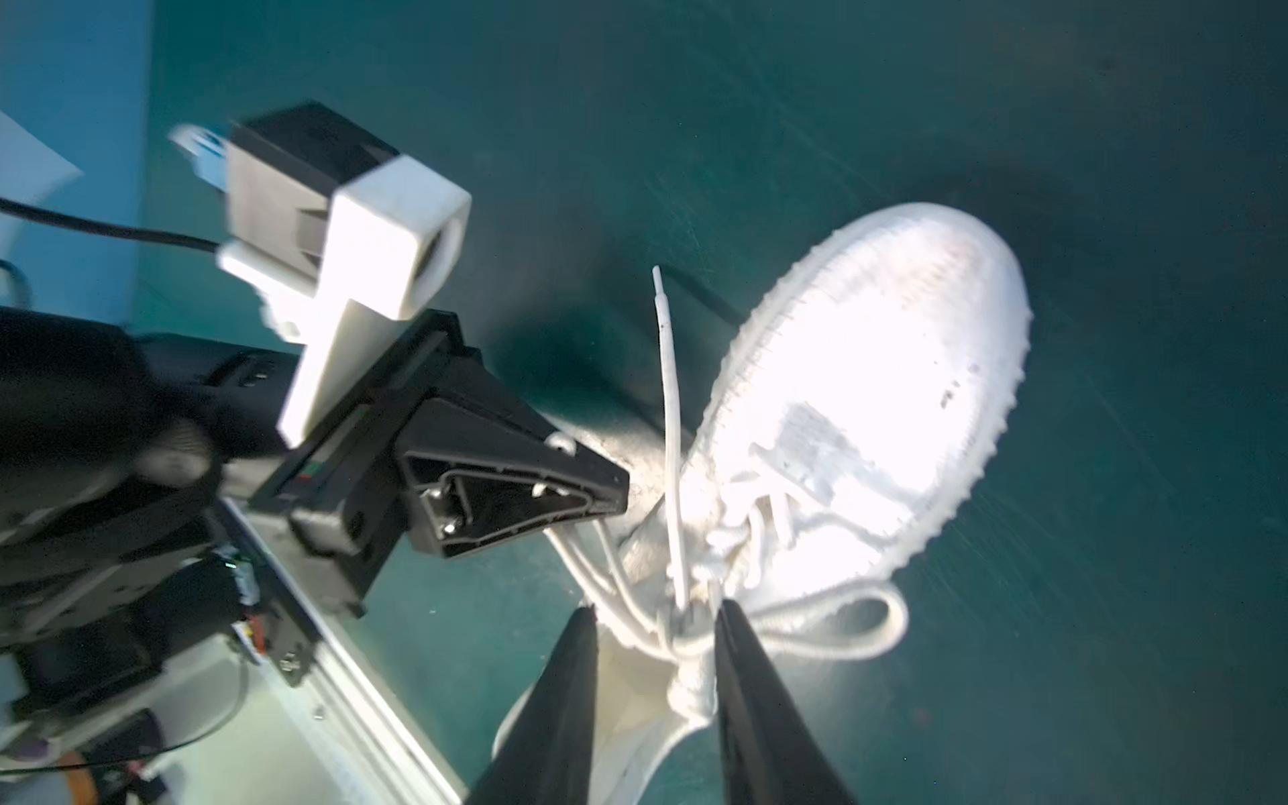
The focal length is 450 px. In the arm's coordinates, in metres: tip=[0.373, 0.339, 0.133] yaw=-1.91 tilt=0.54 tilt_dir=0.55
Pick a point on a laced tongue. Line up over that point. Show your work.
Laced tongue: at (641, 630)
Going straight down, the gripper lands at: (732, 495)
Error right in the picture ~ -0.025 m
Error up in the picture ~ -0.043 m
Picture right, in the arm's axes = (cos(yaw), sin(yaw)) = (cos(-1.91), sin(-1.91)) = (-0.333, -0.943)
Picture up, in the arm's axes = (-sin(yaw), cos(yaw)) = (0.943, -0.333)
Move = error right * picture right + error up * picture up = -0.025 * (-0.333, -0.943) + (-0.043) * (0.943, -0.333) = (-0.032, 0.038) m
Target = tip + move = (0.373, 0.339) + (-0.032, 0.038) = (0.341, 0.377) m
Length of the move = sqrt((-0.032)**2 + 0.038**2) = 0.050 m
Lined up already (within 0.02 m)? 0.050 >= 0.02, so no
